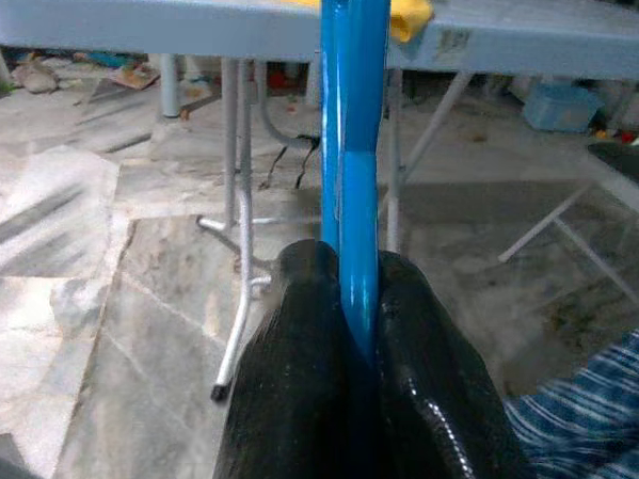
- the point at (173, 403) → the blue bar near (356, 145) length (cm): 89.6
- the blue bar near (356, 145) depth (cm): 8.5
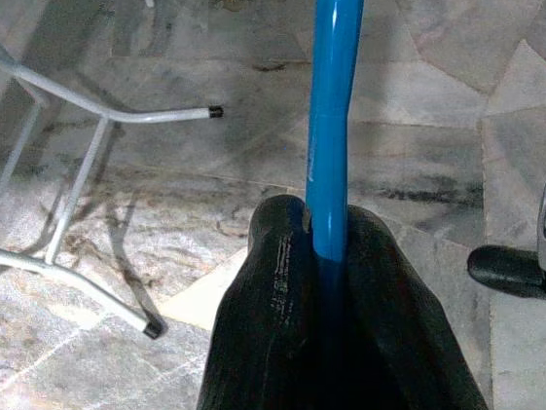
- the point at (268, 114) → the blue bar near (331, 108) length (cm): 82.7
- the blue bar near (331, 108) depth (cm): 7.1
